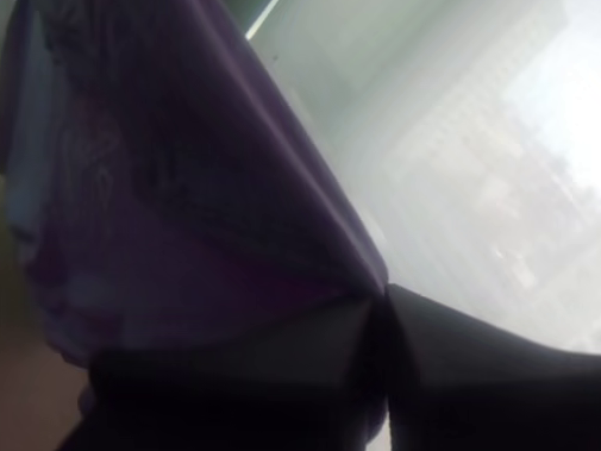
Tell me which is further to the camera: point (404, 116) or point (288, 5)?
point (288, 5)

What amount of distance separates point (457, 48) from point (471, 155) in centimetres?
23.4

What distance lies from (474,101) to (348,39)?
390 mm

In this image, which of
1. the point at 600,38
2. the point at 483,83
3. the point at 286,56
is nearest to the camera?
the point at 600,38

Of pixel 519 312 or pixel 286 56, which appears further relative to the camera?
pixel 286 56

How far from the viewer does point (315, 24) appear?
1.022 m

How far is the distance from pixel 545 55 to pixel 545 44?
0.023 meters

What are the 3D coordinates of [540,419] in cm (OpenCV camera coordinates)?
(2.4, 2.1, 3.4)

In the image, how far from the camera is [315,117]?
0.994 meters

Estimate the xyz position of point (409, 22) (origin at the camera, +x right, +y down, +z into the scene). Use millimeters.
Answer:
(233, -458, 814)

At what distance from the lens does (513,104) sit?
25.57 inches

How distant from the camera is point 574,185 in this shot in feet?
1.865

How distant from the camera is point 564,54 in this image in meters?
0.575

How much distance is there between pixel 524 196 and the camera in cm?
63.4

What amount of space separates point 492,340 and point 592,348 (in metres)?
0.680

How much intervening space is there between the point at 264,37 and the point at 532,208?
3.084 feet

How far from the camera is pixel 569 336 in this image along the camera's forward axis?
0.561m

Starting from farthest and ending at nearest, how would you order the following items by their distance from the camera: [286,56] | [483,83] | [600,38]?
[286,56]
[483,83]
[600,38]

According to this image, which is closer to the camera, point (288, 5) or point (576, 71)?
point (576, 71)

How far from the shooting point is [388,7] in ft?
2.810

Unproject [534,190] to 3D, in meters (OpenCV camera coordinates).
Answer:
(0.400, -0.055, 0.620)

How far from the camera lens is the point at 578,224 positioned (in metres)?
0.561

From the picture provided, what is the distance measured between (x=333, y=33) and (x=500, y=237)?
66.4 cm
